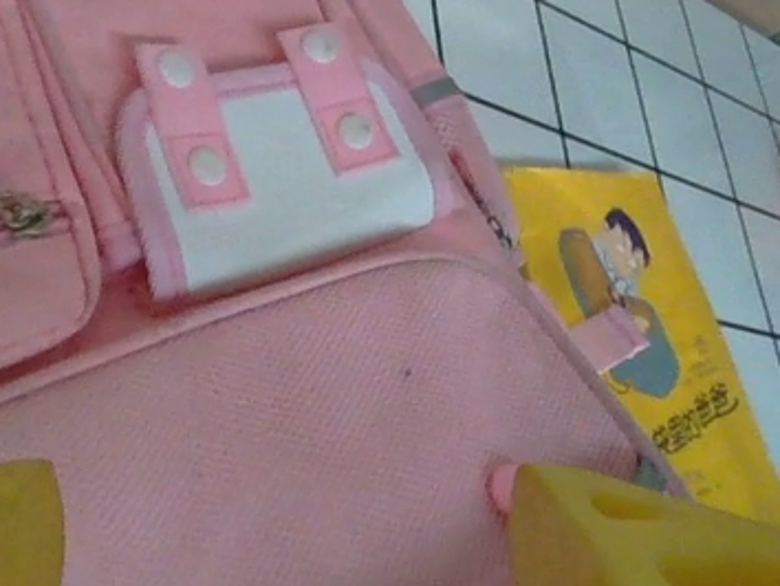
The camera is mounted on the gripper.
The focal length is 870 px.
**Turning the image 90 degrees clockwise, in which half would the yellow book at pixel (604, 243) land, top or bottom?
(A) top
(B) bottom**
B

**Which half of the picture would contain the part of the bag at pixel (1, 133), right or left, after a flip that keeps the top and bottom edges where they are?
(A) right
(B) left**
A

**If the camera turned away from the bag at pixel (1, 133) by mistake, from which edge of the view would the bag at pixel (1, 133) leave, left or right?
(A) left
(B) right**
A

